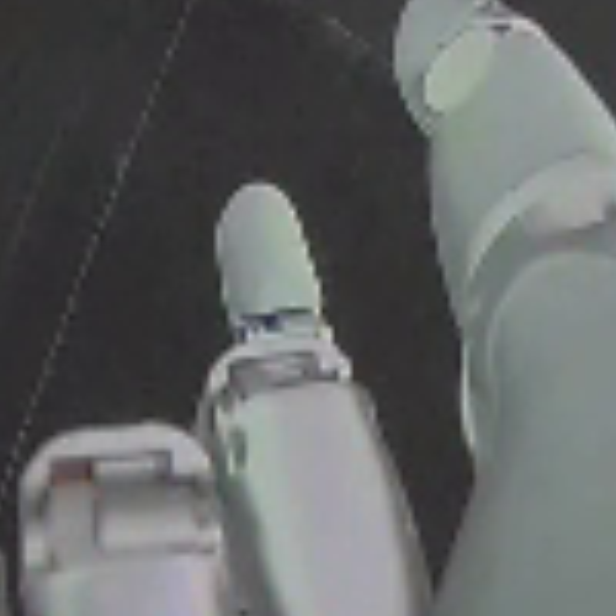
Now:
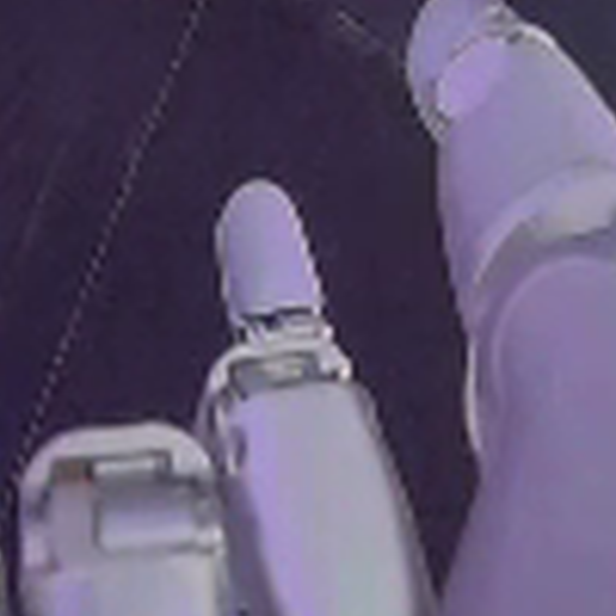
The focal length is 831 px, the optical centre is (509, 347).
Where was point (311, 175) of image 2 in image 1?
[304, 175]
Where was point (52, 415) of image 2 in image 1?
[46, 413]
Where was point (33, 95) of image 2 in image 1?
[21, 99]
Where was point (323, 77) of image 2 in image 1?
[311, 79]
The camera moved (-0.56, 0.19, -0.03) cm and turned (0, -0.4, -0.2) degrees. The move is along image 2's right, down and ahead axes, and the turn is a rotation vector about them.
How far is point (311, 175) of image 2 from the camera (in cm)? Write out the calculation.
Same point in image 1: (304, 175)
Lens distortion: too large to triangulate
Estimated depth ~ 89.4 cm
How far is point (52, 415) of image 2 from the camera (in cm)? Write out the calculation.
Same point in image 1: (46, 413)
Lens distortion: too large to triangulate
Estimated depth ~ 68.4 cm
